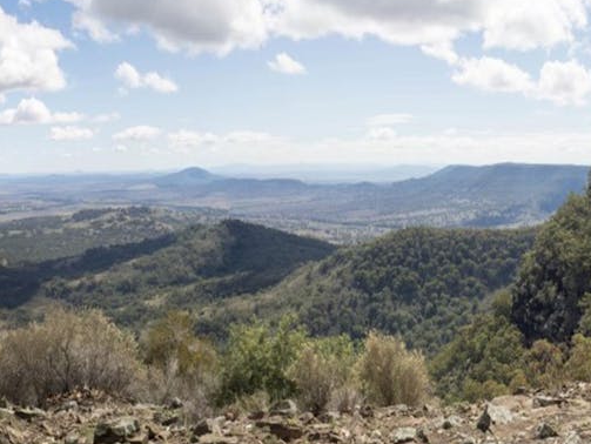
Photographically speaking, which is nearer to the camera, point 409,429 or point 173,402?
point 409,429

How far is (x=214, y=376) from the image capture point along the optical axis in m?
20.2

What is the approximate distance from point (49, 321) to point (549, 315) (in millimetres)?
62514

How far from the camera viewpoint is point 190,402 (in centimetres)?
1484

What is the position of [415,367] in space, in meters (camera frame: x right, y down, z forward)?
(3.42, 4.18, 16.79)

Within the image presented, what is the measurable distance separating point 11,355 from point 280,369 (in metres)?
9.47

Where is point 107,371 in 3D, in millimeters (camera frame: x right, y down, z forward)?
(-5583, 4447, 16858)

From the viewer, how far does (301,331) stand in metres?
24.3

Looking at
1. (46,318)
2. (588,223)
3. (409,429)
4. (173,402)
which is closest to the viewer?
(409,429)

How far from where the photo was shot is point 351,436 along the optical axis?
1068 cm

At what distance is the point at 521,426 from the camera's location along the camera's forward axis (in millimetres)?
9793

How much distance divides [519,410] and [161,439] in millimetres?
7254

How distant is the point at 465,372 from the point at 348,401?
54.9m

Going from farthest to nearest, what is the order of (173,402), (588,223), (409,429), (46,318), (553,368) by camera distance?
(588,223), (553,368), (46,318), (173,402), (409,429)

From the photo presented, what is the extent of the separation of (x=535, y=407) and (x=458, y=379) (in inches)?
2213

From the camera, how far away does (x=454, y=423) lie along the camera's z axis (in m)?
10.6

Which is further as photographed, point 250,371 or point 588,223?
point 588,223

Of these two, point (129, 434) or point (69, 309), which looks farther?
point (69, 309)

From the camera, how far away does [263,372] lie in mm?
21416

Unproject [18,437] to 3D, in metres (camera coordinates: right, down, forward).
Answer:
(-5.71, 4.44, 11.62)

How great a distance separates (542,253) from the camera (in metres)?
77.1

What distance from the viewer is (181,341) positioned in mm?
24933

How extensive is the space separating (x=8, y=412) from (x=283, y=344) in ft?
37.3
